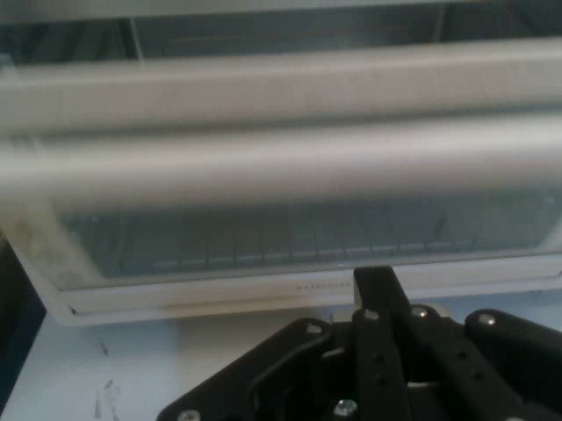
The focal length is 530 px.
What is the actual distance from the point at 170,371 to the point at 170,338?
0.032 m

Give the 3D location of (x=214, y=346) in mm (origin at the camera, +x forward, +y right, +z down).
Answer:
(441, -55, 113)

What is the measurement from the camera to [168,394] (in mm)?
410

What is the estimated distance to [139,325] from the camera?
0.457 meters

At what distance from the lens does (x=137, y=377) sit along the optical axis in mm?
422

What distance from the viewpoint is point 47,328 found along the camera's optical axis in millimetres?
458

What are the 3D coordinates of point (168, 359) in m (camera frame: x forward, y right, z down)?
(0.436, -0.093, 0.122)

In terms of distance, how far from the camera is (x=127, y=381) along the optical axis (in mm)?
419

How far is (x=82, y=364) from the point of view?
17.00 inches

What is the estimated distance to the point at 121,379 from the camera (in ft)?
1.382

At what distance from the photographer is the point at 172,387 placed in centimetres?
41.5

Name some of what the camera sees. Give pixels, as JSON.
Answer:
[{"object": "handle bar", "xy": [281, 161]}, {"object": "door glass", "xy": [289, 238]}]
